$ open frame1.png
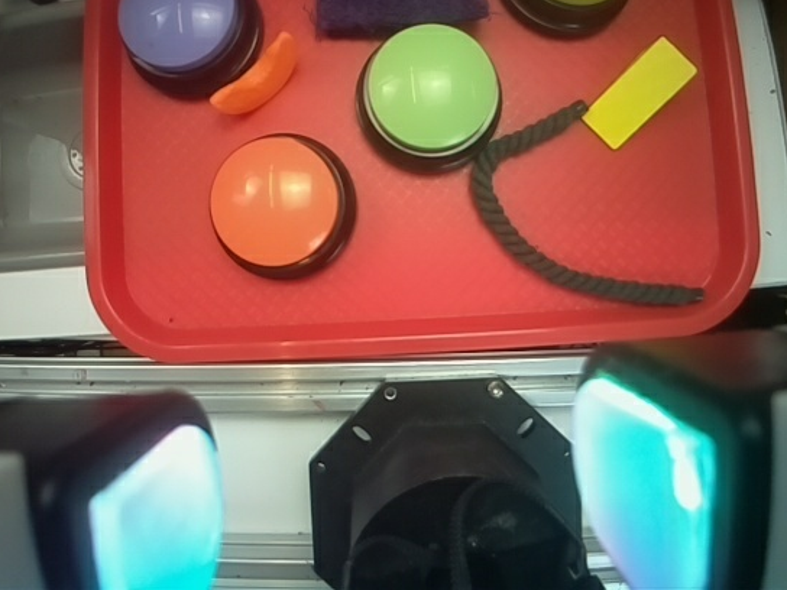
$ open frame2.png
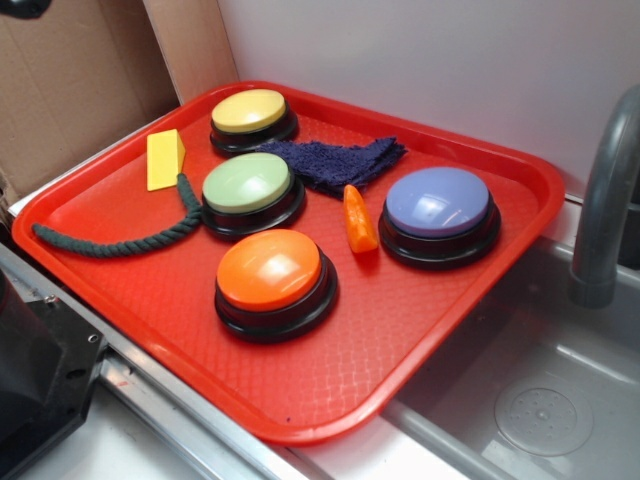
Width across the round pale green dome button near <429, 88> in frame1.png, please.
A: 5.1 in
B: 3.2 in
B
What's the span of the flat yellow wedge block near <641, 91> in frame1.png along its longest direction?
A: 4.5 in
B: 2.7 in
B
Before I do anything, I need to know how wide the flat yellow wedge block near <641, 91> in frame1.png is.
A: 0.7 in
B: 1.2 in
B
